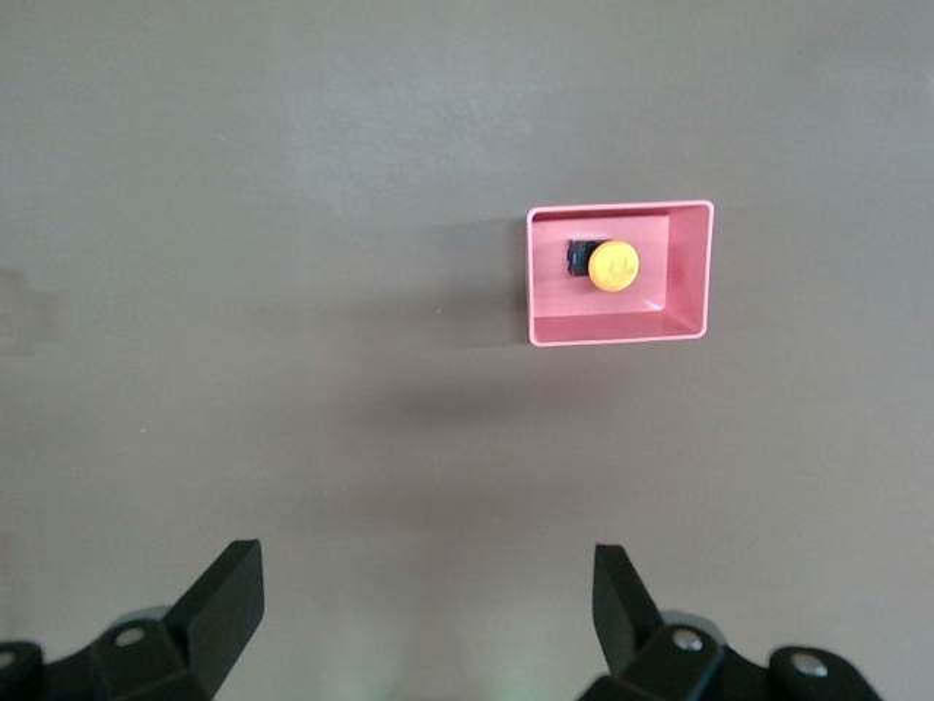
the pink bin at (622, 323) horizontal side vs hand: Right.
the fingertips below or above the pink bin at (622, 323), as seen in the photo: Below.
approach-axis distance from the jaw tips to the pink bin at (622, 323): 338 mm.
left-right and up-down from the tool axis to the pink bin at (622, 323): 147 mm right, 47 mm up.
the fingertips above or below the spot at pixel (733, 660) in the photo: Above.
